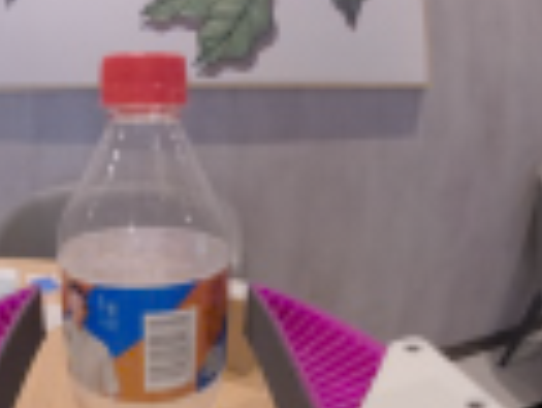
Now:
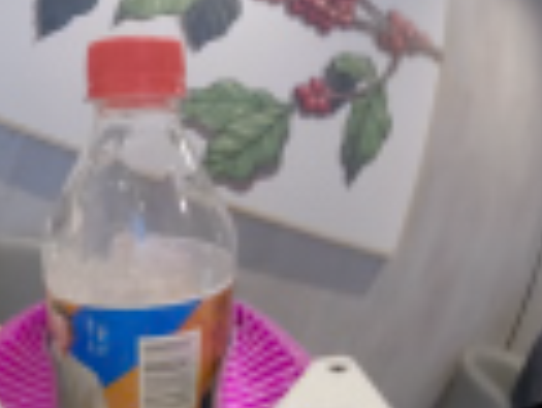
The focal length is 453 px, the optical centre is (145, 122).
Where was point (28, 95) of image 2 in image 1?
[20, 55]
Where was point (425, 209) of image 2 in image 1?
[444, 27]
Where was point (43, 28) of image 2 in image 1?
out of view
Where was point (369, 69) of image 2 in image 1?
out of view
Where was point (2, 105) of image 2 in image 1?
[1, 74]
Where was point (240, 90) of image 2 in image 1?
out of view
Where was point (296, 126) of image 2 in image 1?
out of view
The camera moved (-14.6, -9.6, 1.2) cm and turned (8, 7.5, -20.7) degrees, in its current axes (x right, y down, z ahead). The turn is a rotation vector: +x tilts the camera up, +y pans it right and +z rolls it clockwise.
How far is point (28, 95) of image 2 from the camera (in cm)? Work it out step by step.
Match in image 1: (20, 55)
Lens distortion: small
With the camera's turn undone = (20, 55) rotated by (-8, -7.5, 20.7) degrees = (-21, 65)
Disparity in x = -21 - 28 = -49 px
Pixels from centre = -21 - 145 = -166 px
Depth = (focal length * move right - pixels from centre * move ahead) / disparity = (453 * (-14.6) - (-166) * 1.2) / (-49) = (-6613.8 - (-199.2)) / (-49) = -6414.6 / (-49) = 130.9 cm
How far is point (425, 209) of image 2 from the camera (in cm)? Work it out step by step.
Match in image 1: (444, 27)
Lens distortion: too large to triangulate
Estimated depth ~ 132.8 cm
